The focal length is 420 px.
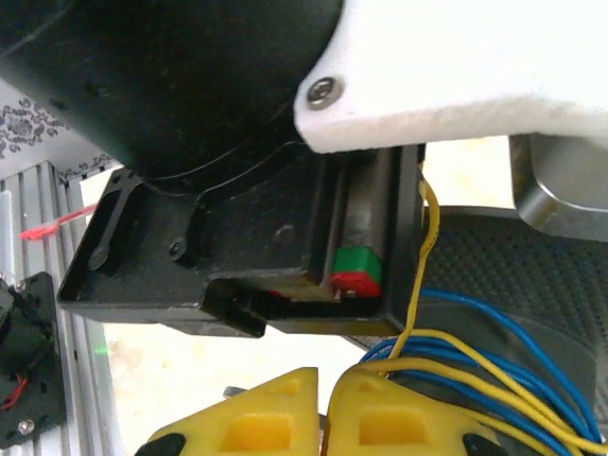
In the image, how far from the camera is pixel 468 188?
504 mm

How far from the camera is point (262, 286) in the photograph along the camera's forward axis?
0.064 meters

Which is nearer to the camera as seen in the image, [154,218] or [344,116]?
[344,116]

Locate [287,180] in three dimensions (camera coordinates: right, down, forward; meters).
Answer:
(-0.003, -0.008, 0.067)

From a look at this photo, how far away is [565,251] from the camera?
124 mm

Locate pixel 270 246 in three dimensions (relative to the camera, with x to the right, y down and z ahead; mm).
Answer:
(-5, 3, 63)

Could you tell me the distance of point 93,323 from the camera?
494 mm

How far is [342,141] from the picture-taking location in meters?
0.060

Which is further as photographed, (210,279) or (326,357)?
(326,357)

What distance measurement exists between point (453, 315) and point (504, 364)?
26 mm

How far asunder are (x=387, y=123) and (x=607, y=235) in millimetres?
40

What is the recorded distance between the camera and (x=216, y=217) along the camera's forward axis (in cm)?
7.2

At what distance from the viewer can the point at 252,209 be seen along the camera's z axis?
0.068 m

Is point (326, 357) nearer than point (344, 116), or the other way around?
point (344, 116)

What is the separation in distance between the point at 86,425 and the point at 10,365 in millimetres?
102

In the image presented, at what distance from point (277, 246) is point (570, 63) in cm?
4.3

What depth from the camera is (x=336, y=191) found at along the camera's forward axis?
0.217ft

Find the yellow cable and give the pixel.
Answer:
(432, 230)
